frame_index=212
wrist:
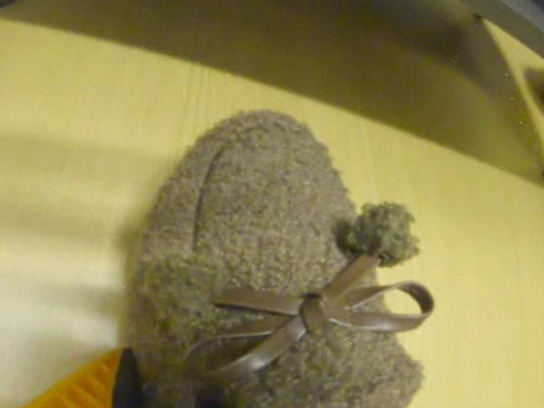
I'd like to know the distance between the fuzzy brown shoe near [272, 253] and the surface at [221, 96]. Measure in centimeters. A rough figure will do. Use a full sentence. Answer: Measured point to point, the fuzzy brown shoe near [272, 253] and the surface at [221, 96] are 13 centimetres apart.
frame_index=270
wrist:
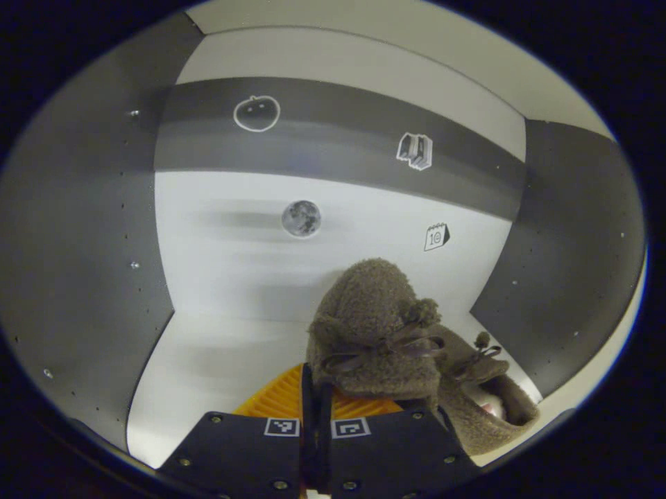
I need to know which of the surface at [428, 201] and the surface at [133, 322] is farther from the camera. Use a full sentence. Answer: For the surface at [428, 201] versus the surface at [133, 322], the deeper object is the surface at [428, 201].
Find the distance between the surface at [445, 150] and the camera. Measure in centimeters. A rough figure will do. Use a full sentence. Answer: The estimated depth of the surface at [445, 150] from the camera is 22 centimetres.
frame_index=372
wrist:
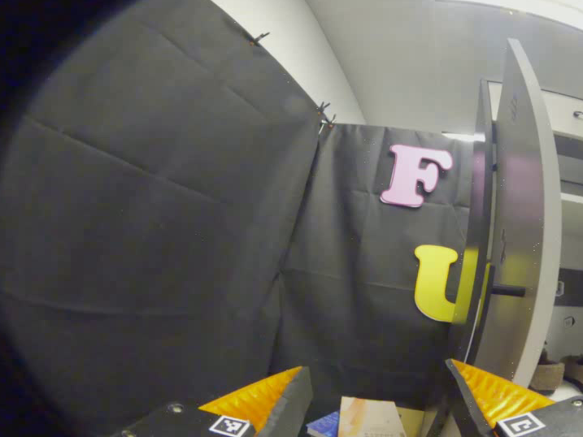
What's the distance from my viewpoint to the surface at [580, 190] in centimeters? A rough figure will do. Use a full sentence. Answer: The image puts the surface at [580, 190] at a depth of 37 centimetres.
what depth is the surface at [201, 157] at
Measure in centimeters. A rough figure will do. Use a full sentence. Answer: The surface at [201, 157] lies at roughly 72 centimetres from the camera.
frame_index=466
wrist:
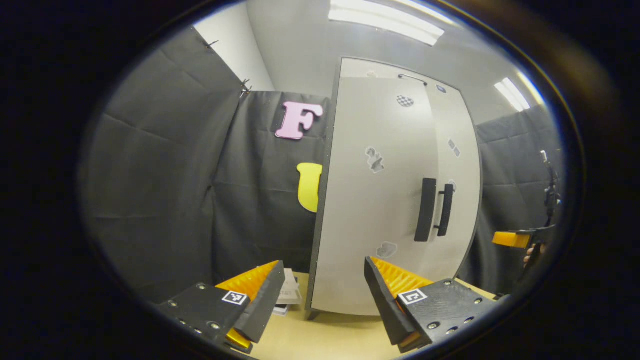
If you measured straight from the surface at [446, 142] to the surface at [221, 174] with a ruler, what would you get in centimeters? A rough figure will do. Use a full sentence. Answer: The surface at [221, 174] lies at a distance from the surface at [446, 142] of about 115 centimetres.
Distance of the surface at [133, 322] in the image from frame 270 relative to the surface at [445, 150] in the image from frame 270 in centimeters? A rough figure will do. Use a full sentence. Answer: The real-world distance between the surface at [445, 150] in the image from frame 270 and the surface at [133, 322] in the image from frame 270 is approximately 40 centimetres.
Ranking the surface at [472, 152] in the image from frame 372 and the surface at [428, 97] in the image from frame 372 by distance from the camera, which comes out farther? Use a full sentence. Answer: Of the surface at [472, 152] in the image from frame 372 and the surface at [428, 97] in the image from frame 372, the more remote from the camera is the surface at [428, 97] in the image from frame 372.
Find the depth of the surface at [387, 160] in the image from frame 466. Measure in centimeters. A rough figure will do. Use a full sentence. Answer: The surface at [387, 160] in the image from frame 466 appears at a camera distance of 36 centimetres.
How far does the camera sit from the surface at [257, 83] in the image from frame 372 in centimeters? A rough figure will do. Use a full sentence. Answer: The distance from the camera to the surface at [257, 83] in the image from frame 372 is 85 centimetres.
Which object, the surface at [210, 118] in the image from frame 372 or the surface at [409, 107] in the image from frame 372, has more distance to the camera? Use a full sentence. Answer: Of the surface at [210, 118] in the image from frame 372 and the surface at [409, 107] in the image from frame 372, the one with the larger depth is the surface at [409, 107] in the image from frame 372.
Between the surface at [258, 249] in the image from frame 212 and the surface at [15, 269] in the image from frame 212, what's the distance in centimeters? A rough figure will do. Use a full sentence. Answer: Taking depth into account, the surface at [258, 249] in the image from frame 212 and the surface at [15, 269] in the image from frame 212 are 9 centimetres apart.
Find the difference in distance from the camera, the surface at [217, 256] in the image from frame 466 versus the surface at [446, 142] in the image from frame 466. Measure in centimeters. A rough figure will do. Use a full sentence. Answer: How much farther the surface at [217, 256] in the image from frame 466 is than the surface at [446, 142] in the image from frame 466 from the camera: 40 centimetres.
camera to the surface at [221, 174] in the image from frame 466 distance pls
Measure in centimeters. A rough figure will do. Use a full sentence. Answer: The surface at [221, 174] in the image from frame 466 is at a depth of 88 centimetres.
